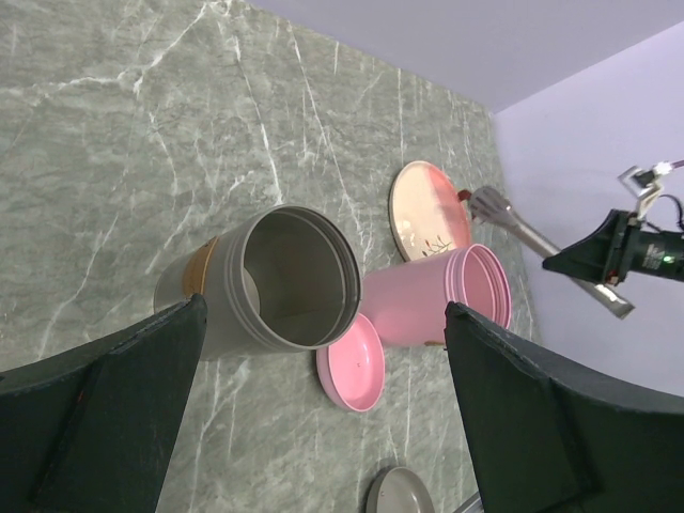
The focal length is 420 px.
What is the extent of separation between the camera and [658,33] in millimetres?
774

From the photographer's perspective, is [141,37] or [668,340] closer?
[141,37]

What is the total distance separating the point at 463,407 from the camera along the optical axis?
0.414 feet

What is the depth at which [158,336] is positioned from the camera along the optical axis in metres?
0.112

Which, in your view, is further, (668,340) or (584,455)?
(668,340)

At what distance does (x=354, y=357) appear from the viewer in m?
0.506

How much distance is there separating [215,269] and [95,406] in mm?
211

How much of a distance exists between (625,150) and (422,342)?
25.32 inches

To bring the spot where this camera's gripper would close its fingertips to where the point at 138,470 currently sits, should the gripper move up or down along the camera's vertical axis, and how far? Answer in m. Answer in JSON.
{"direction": "down", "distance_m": 0.035}

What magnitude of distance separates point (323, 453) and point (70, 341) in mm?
276

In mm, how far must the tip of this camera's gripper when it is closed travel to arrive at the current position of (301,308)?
242

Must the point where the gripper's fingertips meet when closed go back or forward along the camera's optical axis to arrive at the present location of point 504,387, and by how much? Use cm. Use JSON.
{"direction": "back", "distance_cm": 5.5}

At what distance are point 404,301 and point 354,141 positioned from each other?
257mm

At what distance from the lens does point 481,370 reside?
0.363ft

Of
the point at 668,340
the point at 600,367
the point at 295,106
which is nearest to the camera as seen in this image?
the point at 295,106

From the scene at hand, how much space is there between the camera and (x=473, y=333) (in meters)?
0.117

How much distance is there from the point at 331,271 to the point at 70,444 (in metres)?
0.278

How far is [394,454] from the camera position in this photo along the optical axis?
1.729ft

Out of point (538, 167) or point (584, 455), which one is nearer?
point (584, 455)

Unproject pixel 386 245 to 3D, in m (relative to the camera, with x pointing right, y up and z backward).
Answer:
(0.066, 0.020, -0.603)

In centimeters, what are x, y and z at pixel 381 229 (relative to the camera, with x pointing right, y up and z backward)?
(5.8, 4.3, -60.4)

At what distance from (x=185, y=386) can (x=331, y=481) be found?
0.381 m

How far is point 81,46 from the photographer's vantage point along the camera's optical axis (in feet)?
1.224

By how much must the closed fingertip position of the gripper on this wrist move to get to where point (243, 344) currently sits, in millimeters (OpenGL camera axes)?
(-63, -43, -147)

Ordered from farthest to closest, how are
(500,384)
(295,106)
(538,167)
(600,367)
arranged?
(538,167) > (600,367) > (295,106) > (500,384)

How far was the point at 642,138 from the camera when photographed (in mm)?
795

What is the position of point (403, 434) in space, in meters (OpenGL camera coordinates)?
(0.082, -0.229, -0.544)
